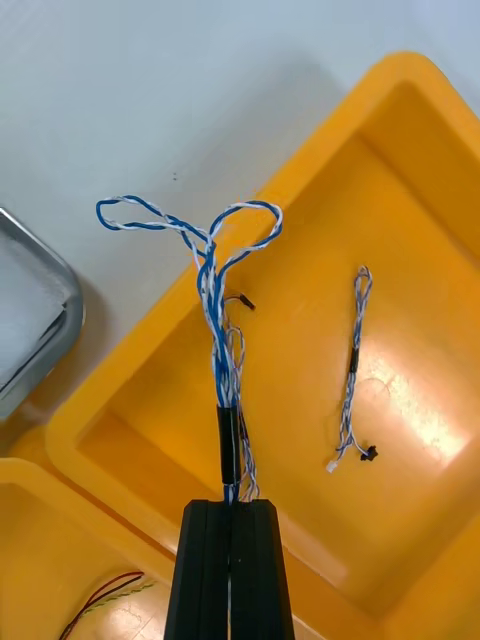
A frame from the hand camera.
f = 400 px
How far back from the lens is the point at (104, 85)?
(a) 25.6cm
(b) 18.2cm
a
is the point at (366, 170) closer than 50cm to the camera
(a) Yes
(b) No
a
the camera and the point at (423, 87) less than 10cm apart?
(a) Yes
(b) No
b
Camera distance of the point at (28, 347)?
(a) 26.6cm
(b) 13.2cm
a
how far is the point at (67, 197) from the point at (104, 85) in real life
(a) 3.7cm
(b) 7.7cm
b
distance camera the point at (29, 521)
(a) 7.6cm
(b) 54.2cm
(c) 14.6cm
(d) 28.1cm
d
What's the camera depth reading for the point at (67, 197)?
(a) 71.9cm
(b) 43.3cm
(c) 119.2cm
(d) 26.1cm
d
